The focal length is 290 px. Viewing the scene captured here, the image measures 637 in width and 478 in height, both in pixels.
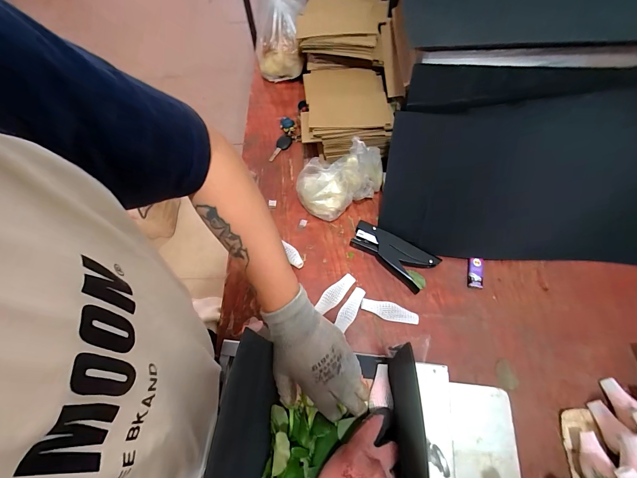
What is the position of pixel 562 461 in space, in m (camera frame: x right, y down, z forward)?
(0.331, 0.302, 0.398)

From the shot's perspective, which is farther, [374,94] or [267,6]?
[267,6]

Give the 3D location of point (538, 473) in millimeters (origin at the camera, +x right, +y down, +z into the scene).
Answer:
(296, 315, 394)

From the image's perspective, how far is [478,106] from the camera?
45.5cm

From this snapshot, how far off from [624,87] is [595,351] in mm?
408

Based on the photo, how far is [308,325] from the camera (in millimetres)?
346

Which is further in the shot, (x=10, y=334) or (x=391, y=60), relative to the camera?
(x=391, y=60)

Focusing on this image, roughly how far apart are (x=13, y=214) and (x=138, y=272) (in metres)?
0.095

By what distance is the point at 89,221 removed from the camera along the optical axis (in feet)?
0.622

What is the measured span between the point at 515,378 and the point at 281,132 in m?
0.626

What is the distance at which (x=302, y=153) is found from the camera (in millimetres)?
647

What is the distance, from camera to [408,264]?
0.510 metres

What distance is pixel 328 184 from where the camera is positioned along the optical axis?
1.633 feet

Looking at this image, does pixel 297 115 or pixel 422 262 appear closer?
pixel 422 262

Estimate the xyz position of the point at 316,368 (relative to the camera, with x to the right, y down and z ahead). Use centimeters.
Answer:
(-0.3, 14.9, 33.8)

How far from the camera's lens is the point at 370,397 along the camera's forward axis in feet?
1.283

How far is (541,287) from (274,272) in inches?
18.08

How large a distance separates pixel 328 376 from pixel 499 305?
0.328m

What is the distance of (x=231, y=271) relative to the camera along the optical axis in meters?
0.533

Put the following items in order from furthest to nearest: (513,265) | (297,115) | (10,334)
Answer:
(297,115) → (513,265) → (10,334)

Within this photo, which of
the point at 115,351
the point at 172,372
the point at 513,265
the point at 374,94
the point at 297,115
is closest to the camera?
the point at 115,351

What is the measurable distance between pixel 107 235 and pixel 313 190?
0.330m

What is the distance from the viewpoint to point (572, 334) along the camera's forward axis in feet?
1.533
